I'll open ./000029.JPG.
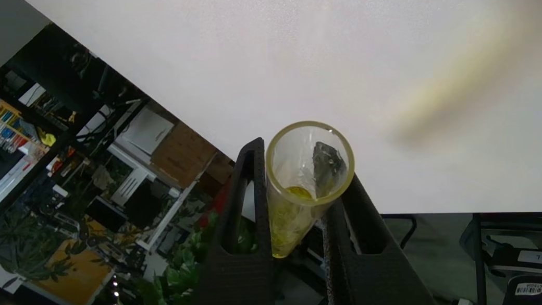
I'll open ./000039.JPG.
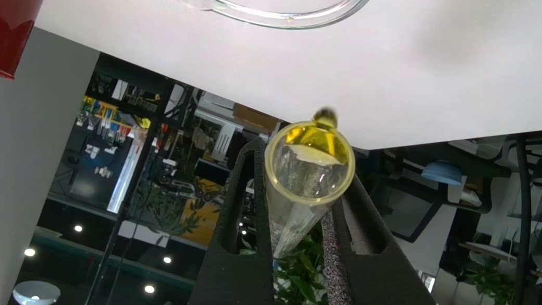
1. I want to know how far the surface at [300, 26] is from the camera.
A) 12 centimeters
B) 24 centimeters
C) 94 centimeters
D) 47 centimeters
A
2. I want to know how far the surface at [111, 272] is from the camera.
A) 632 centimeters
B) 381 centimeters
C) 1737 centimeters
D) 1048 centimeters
B
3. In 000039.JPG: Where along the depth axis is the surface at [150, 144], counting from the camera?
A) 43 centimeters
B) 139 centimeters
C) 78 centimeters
B
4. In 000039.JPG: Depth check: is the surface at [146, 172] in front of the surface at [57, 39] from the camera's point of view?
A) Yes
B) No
B
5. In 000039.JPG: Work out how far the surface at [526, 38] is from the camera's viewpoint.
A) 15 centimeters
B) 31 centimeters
A
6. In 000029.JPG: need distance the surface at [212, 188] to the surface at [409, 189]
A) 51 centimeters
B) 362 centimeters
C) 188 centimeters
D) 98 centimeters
B
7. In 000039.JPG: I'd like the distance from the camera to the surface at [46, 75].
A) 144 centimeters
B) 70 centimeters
B
